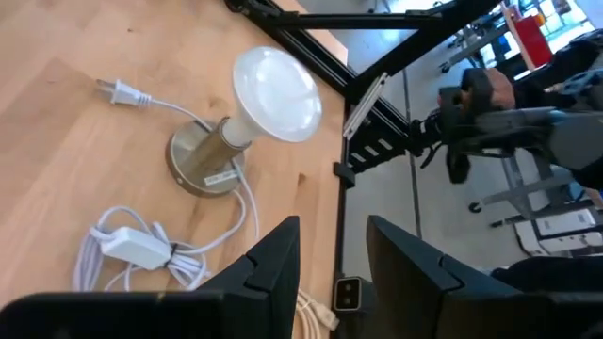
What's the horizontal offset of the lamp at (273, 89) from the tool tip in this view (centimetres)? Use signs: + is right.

-3.6

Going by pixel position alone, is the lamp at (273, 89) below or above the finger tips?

above

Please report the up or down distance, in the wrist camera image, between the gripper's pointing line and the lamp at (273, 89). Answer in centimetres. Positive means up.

+3.3

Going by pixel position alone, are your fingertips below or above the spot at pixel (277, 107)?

below

